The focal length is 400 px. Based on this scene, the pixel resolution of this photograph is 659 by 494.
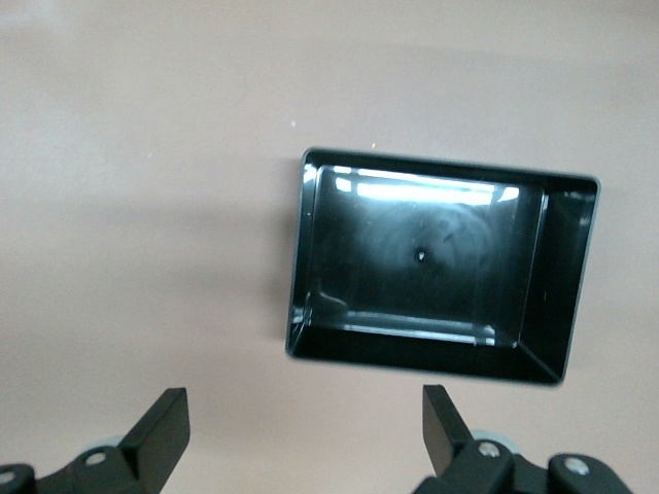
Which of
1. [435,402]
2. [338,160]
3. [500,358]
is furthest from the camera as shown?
[500,358]

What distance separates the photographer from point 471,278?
54.2 cm

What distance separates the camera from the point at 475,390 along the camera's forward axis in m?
0.563

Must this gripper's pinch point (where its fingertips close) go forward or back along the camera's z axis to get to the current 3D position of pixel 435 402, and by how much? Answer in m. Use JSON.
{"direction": "back", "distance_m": 0.031}

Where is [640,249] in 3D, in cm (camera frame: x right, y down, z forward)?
(41.4, 0.1, 52.9)

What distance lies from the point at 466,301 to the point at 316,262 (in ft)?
0.698

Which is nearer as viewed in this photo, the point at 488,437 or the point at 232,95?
the point at 232,95

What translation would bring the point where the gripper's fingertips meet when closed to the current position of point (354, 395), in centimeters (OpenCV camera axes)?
(4.3, 15.1, 40.5)

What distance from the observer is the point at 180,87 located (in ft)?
1.705

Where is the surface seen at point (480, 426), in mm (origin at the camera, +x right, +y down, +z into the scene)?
(214, 257, 570)

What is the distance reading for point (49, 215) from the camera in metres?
0.547

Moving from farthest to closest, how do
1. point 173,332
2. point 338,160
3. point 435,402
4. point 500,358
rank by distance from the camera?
point 173,332
point 500,358
point 338,160
point 435,402

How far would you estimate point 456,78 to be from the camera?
1.662ft

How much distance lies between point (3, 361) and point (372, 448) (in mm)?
553

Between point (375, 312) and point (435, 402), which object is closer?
point (435, 402)

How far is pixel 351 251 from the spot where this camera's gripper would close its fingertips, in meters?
0.384

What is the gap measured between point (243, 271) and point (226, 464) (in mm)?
295

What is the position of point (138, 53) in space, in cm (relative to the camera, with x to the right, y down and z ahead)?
(-25.3, -25.6, 51.6)

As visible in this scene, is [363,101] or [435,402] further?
[363,101]

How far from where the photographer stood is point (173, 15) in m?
0.509

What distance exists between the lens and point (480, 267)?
1.768 feet

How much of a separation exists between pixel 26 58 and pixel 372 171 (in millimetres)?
480

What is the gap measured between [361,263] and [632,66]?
1.387 ft

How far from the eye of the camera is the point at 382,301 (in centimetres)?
55.0

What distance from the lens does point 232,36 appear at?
510 millimetres

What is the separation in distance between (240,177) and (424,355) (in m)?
0.333

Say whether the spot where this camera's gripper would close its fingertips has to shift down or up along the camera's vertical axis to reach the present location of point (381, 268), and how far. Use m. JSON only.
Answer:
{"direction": "up", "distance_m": 0.033}
